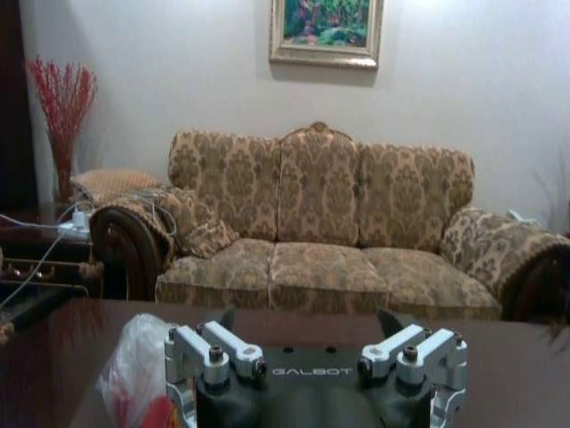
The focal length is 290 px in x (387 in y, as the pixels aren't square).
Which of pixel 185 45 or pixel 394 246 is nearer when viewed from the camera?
pixel 394 246

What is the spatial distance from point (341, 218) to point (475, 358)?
1.147m

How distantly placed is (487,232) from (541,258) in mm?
261

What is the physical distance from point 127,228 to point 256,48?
130.7cm

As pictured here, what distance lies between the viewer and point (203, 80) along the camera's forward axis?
209.6 centimetres

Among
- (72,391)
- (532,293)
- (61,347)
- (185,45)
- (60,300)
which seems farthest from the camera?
(185,45)

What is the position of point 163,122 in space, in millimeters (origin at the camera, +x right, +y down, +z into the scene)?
(-924, -530, 2137)

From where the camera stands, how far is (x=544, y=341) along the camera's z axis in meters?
0.867

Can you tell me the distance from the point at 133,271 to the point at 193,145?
2.491 ft

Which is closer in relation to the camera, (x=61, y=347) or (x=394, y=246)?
(x=61, y=347)

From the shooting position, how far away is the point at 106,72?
2.092 metres

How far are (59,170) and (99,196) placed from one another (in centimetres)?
63.6

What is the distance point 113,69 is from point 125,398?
218.7 cm

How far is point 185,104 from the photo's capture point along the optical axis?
211.9cm

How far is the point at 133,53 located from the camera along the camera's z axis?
2.072 m

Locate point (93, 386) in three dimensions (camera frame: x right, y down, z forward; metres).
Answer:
(-0.415, 0.268, 0.609)

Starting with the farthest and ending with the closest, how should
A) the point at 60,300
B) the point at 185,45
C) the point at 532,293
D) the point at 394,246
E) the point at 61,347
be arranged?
the point at 185,45, the point at 394,246, the point at 60,300, the point at 532,293, the point at 61,347

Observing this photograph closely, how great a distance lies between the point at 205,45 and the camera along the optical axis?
81.25 inches

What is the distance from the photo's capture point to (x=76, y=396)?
584mm

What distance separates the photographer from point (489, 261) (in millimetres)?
1420

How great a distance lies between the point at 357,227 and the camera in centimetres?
187.8

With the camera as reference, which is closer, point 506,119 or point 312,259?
point 312,259

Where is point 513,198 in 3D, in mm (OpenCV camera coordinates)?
(1706, -111, 2181)
